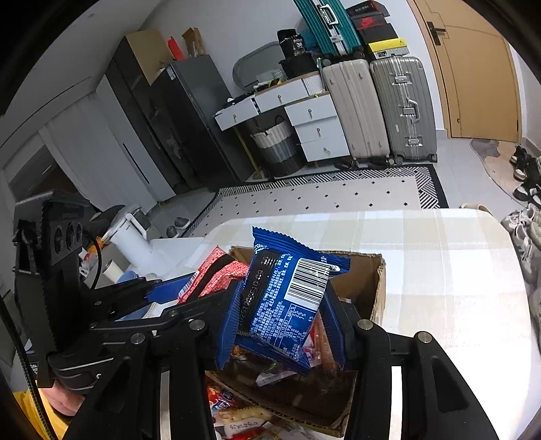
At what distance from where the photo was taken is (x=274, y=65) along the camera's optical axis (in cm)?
142.9

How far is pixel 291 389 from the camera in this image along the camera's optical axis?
20.7 centimetres

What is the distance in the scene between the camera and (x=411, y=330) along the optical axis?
0.206 metres

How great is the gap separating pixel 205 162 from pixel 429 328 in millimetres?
2399

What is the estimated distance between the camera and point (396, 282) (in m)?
0.263

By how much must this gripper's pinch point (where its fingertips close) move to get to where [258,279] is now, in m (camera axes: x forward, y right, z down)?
(-0.016, -0.013, -0.012)

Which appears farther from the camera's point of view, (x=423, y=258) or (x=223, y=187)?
(x=223, y=187)

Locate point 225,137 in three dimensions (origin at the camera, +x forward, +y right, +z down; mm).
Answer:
(1906, -568, -990)

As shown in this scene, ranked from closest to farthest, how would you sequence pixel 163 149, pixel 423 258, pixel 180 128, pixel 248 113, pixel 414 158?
pixel 423 258
pixel 414 158
pixel 248 113
pixel 180 128
pixel 163 149

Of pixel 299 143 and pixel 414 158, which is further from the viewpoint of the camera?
pixel 299 143

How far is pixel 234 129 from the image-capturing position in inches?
70.13

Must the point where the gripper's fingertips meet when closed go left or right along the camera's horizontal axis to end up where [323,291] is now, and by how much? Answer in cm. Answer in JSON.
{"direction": "right", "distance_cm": 2.1}

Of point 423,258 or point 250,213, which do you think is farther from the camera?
point 250,213

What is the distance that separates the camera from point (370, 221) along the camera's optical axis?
37.8cm

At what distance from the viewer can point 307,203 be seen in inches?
55.77

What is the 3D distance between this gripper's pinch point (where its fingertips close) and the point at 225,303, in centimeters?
4.8

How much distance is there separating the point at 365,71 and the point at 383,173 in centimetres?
75.7

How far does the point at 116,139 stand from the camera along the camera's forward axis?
243.2 centimetres

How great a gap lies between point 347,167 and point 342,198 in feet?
1.426

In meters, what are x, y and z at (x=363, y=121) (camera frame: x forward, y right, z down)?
(1.234, 0.588, -0.807)

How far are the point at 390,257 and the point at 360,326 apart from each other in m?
0.266

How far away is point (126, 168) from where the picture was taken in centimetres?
271.3

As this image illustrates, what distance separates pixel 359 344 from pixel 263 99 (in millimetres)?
1735

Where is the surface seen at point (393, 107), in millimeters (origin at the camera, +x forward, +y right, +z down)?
(1053, 757, -855)

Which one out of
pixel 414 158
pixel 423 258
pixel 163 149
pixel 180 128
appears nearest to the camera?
pixel 423 258

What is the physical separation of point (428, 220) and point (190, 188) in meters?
2.974

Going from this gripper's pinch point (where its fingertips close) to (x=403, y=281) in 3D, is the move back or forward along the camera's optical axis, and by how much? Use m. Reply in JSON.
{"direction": "forward", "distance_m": 0.130}
